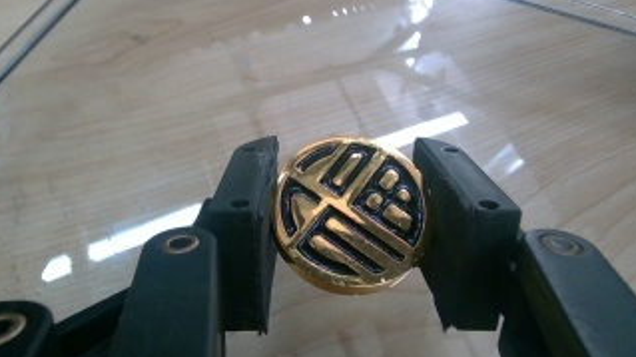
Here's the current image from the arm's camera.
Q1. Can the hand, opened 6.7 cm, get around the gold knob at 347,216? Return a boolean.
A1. True

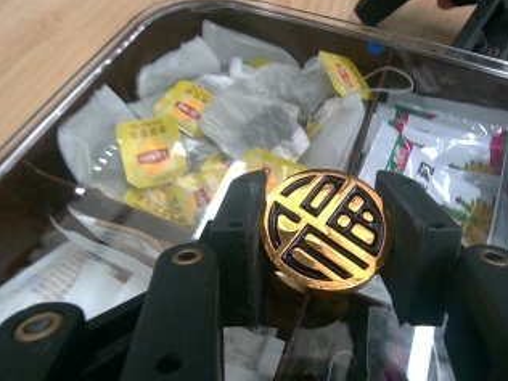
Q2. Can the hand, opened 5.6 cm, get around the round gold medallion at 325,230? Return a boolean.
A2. True

